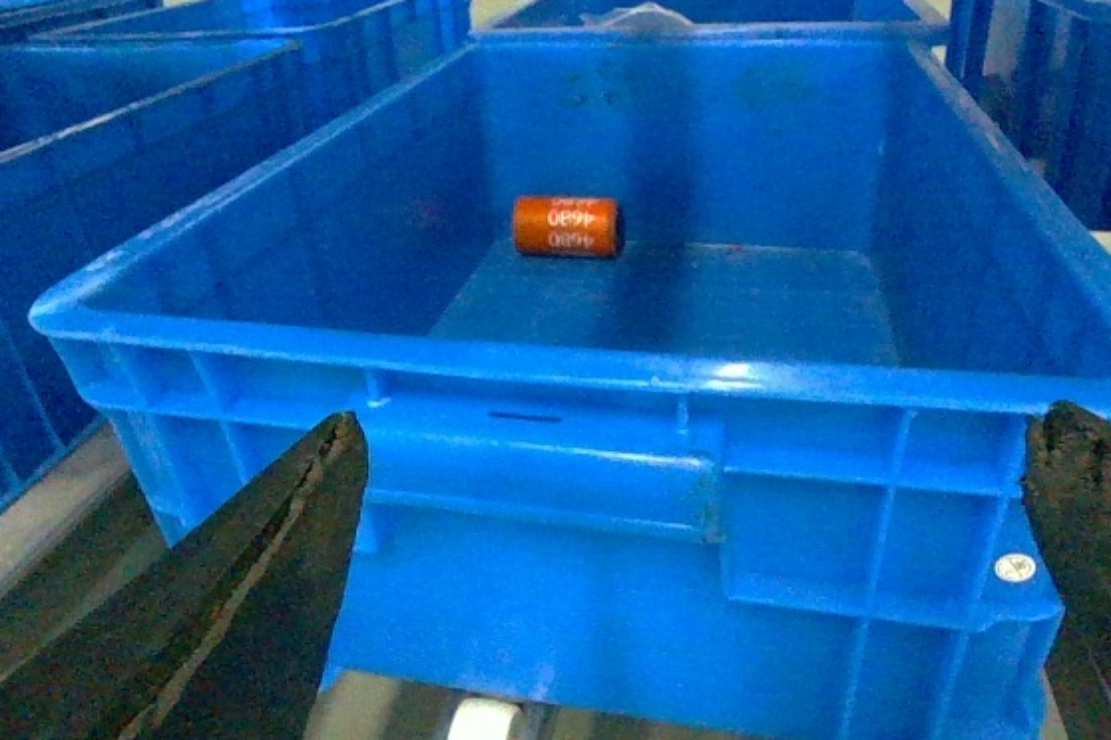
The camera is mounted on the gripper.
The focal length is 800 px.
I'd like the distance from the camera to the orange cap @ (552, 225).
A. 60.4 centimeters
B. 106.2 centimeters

A

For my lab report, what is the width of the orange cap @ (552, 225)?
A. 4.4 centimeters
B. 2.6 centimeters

A

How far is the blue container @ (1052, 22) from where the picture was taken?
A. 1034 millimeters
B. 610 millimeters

B

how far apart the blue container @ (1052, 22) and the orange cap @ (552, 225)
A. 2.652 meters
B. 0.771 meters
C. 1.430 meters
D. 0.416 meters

D

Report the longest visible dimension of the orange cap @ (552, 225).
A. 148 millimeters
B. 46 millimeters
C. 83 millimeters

C

